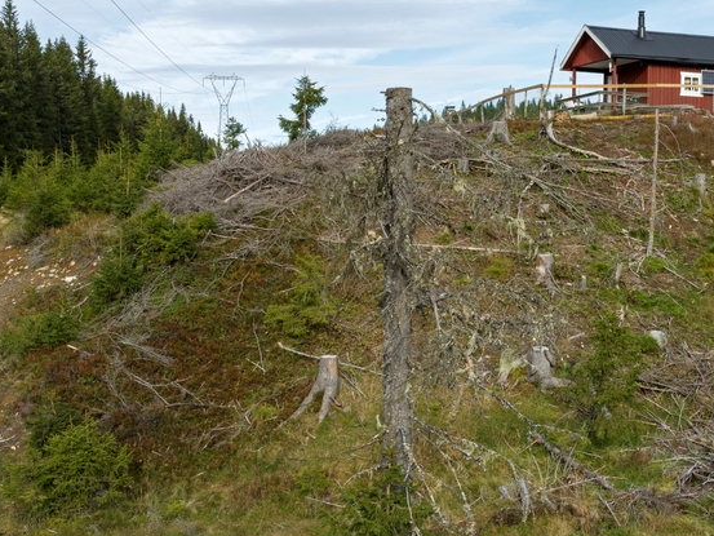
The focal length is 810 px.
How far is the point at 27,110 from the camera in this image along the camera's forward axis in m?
62.9

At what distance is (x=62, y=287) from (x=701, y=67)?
24.8 meters

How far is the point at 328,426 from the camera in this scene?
619 inches

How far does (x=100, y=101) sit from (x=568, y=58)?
52531 millimetres

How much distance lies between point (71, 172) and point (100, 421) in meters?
22.5

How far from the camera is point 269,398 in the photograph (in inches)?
654

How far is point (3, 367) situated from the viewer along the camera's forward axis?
1982cm

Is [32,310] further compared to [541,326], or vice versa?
[32,310]

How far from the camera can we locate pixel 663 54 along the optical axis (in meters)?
31.0

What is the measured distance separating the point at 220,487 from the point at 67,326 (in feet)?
20.7

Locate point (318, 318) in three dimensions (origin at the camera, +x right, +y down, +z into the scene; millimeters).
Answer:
(-780, 1117, 17828)

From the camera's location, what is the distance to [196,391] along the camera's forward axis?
17.1m

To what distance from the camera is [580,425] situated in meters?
14.2

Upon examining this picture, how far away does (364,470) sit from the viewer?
25.6 ft

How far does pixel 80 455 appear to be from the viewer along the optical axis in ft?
45.5

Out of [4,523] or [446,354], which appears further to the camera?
[4,523]

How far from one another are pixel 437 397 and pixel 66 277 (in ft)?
39.4

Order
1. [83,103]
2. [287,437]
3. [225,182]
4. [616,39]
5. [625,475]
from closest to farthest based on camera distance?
[625,475] < [287,437] < [225,182] < [616,39] < [83,103]

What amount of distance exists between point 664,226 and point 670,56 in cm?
1244

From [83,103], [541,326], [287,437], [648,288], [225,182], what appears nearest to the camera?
[541,326]

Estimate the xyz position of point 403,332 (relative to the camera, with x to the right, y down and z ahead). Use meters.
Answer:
(0.47, 0.63, 7.82)

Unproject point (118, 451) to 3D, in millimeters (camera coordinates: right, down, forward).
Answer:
(-4125, 3258, 14812)

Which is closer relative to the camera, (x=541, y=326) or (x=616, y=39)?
(x=541, y=326)
